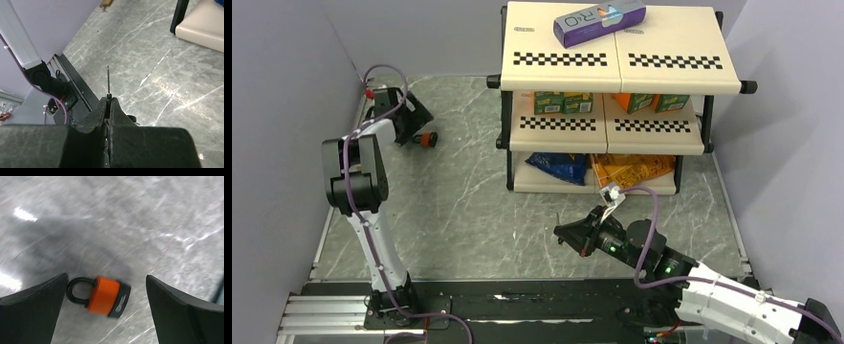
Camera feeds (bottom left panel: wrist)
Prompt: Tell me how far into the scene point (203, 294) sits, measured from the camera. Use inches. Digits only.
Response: 10.9

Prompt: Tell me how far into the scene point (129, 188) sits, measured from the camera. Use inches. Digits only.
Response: 6.5

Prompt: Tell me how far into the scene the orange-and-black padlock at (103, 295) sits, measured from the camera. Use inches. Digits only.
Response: 6.0

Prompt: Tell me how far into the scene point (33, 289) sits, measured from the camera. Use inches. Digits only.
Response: 3.8

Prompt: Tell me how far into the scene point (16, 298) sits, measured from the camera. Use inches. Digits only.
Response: 3.1

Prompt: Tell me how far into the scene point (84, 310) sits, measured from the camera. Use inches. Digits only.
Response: 6.8

